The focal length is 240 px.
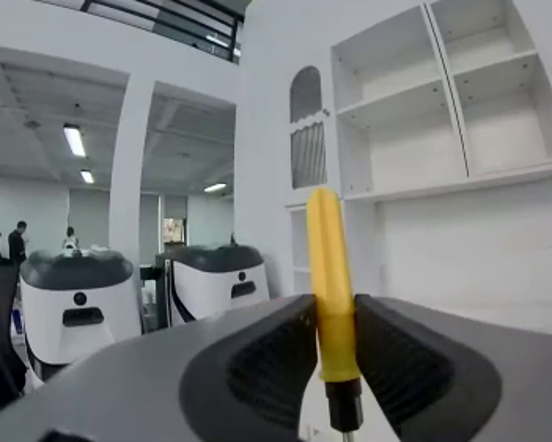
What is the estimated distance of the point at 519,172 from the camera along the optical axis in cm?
37.6

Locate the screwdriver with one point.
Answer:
(329, 283)

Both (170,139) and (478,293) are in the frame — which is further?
(170,139)

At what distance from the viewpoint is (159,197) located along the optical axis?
6180 mm

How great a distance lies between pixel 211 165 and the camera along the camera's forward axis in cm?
456.0

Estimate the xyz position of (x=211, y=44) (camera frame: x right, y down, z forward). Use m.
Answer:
(-0.755, -1.777, 2.086)

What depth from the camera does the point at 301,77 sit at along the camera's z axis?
905mm

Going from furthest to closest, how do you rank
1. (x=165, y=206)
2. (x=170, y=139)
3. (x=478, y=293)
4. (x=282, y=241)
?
(x=165, y=206) → (x=170, y=139) → (x=282, y=241) → (x=478, y=293)

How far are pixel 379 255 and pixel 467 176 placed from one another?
58.0 centimetres

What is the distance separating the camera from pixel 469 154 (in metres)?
0.469

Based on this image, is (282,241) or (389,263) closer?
(389,263)

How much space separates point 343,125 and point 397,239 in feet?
1.743

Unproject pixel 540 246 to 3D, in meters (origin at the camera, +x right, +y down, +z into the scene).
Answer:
(0.836, 0.124, 0.484)

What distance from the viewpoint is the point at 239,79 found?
2044 mm

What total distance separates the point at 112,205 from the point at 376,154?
5.562 feet

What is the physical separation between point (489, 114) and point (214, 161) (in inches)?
165.81

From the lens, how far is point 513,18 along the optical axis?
0.321 m

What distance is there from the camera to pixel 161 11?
5.712 ft
